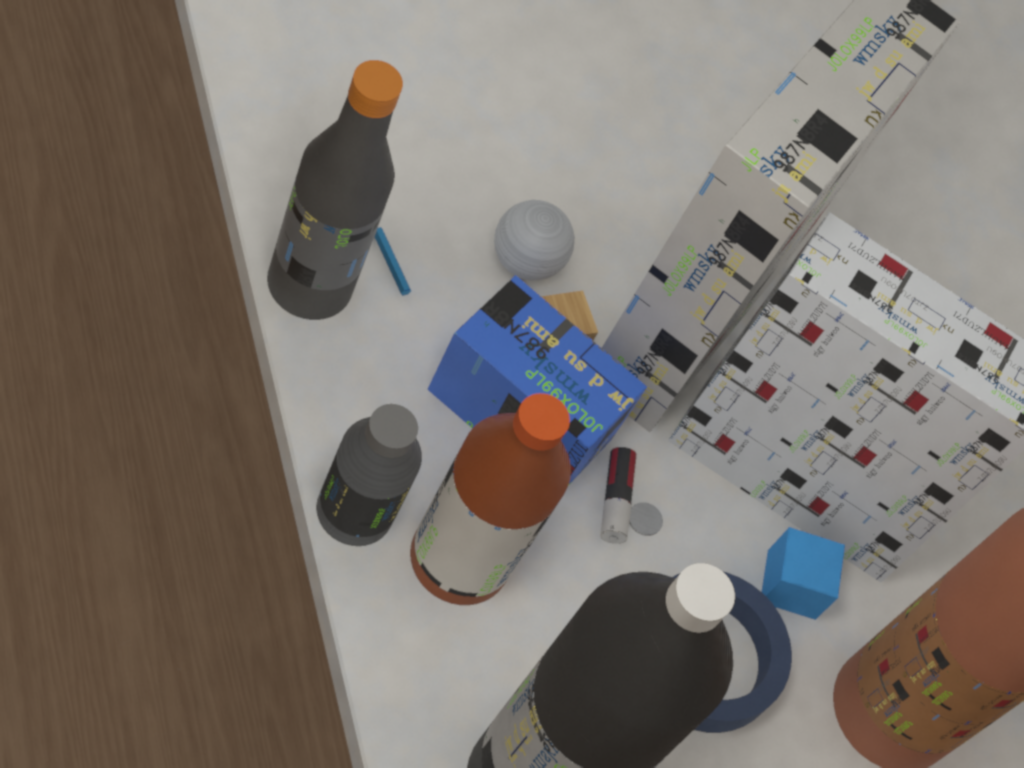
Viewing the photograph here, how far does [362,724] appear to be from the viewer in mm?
1214

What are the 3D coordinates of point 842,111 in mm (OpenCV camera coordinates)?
(196, -162, 1170)

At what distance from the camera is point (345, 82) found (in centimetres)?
144.6

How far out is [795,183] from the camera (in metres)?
1.13

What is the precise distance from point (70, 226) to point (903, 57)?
126.8 cm

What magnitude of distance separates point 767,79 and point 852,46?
0.36 meters

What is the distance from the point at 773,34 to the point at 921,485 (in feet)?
1.55

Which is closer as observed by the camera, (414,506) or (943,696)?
(943,696)

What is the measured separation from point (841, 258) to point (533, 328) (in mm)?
212

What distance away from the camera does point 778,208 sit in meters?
1.14

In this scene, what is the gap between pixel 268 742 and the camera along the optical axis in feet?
6.59

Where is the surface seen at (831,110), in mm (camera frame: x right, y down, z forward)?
(189, -162, 1168)

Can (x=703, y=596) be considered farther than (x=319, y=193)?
No

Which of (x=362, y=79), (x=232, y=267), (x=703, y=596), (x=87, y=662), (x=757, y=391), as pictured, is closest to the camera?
(x=703, y=596)

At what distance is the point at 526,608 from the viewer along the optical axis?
4.203 feet

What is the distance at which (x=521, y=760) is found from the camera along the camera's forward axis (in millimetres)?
1115

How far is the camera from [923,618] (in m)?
1.19

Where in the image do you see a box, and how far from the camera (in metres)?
(534, 361), 1.279 metres
